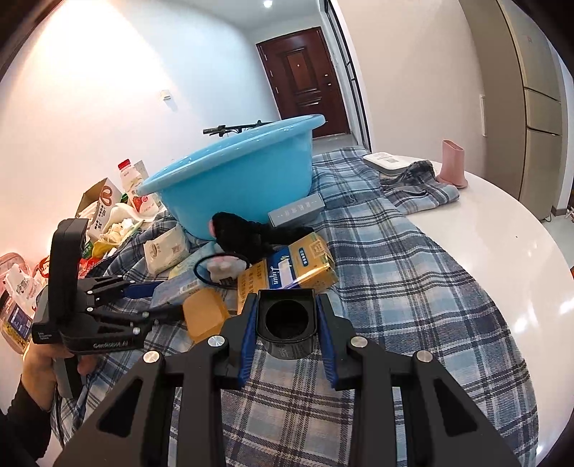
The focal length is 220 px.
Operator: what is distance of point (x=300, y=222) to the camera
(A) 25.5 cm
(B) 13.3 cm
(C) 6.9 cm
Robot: A
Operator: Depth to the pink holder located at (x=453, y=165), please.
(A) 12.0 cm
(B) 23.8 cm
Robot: B
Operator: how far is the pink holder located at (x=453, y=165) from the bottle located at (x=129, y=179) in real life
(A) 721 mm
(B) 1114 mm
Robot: A
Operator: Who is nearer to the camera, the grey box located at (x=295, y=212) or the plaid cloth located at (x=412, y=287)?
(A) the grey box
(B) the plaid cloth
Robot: B
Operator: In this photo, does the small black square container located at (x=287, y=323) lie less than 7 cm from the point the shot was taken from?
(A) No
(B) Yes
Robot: A
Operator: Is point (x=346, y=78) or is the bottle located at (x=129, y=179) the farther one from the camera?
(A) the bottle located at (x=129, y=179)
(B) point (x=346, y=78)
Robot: B
